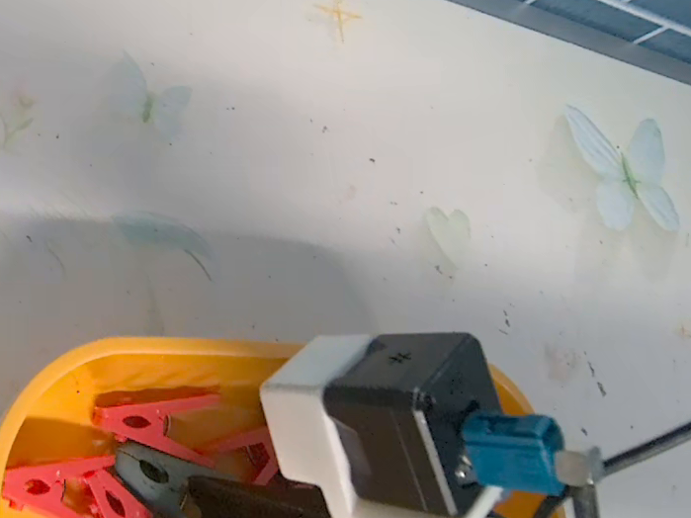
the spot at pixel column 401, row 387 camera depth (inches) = 6.3
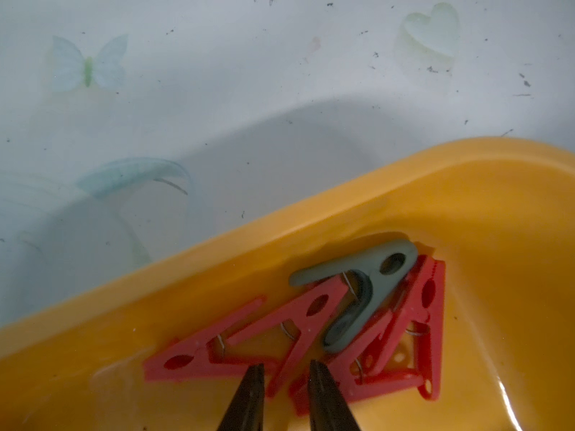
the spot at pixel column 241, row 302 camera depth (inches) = 4.0
